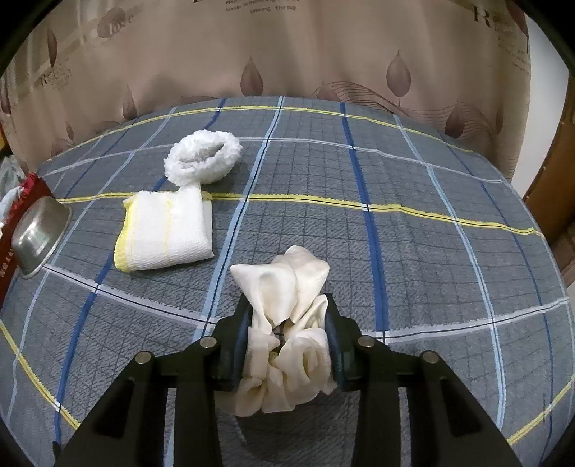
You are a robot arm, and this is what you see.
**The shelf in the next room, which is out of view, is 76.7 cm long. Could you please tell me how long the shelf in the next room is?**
The shelf in the next room is 76.7 cm long.

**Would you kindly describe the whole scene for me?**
A dark surface with blue and yellow stripes fills most of the view, with a beige leaf-patterned fabric behind it. Black gripper jaws are at a crumpled cream item in the foreground, and a pale yellow block-like item and a crumpled white item lie farther back. Part of a red and silver object shows at the left edge.

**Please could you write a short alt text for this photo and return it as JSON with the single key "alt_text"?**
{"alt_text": "A black gripper at a crumpled cream item above a dark striped surface, with a pale yellow block-like item and a crumpled white item farther back."}

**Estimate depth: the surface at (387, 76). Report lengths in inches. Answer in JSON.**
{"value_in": 11.2}

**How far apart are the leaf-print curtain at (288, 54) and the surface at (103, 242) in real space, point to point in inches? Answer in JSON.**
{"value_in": 14.9}

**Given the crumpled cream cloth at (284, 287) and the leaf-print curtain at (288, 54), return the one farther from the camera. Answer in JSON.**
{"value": "leaf-print curtain"}

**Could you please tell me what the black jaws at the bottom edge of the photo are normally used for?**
They are normally used for gripping and holding objects.

